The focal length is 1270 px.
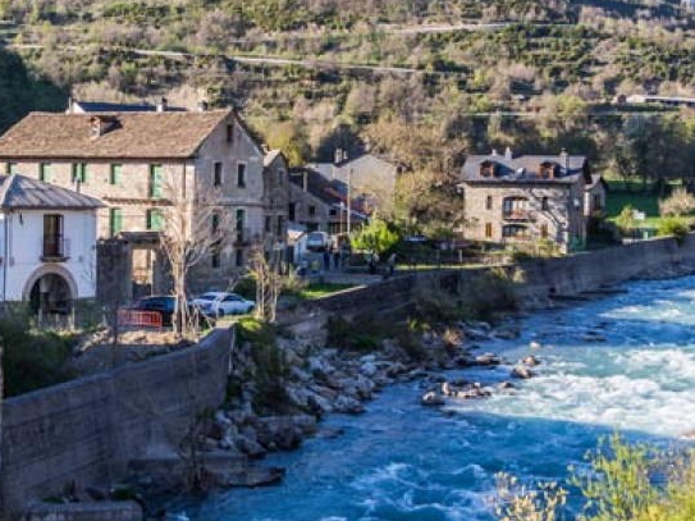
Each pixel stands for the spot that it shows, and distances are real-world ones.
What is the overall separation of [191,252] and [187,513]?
19656 millimetres

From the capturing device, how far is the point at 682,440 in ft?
124

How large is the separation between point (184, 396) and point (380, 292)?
840 inches

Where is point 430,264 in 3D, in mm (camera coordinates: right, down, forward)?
(4537, 196, 70749)

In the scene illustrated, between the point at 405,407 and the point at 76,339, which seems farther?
the point at 405,407

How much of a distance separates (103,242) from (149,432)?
45.6ft

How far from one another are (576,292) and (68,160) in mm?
35547

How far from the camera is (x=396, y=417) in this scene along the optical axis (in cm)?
4160

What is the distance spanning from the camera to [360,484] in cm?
3327

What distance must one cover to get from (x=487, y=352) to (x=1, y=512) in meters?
30.8

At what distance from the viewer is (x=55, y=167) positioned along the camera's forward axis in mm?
52681

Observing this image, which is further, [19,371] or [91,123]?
[91,123]

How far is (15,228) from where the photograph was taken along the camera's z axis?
4131 cm

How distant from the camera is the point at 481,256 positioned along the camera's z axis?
74.9m

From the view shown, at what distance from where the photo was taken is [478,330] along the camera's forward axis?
60.0 meters

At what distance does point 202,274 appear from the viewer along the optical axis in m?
51.1

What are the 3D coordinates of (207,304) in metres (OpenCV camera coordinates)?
(-5.09, 1.58, 45.72)

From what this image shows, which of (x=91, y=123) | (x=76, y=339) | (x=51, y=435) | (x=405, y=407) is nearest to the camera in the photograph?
(x=51, y=435)

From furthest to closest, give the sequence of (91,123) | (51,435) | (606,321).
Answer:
(606,321), (91,123), (51,435)

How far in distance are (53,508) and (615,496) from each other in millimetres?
14936

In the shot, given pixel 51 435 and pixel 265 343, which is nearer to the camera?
pixel 51 435

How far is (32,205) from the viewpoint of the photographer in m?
41.4

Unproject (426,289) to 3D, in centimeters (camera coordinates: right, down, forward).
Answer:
(372, 139, 6094)
